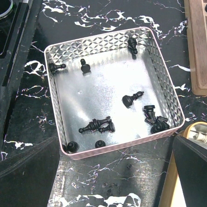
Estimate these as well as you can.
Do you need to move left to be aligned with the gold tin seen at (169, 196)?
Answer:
No.
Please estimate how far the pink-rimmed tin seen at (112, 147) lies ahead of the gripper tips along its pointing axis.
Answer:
Around 6.1cm.
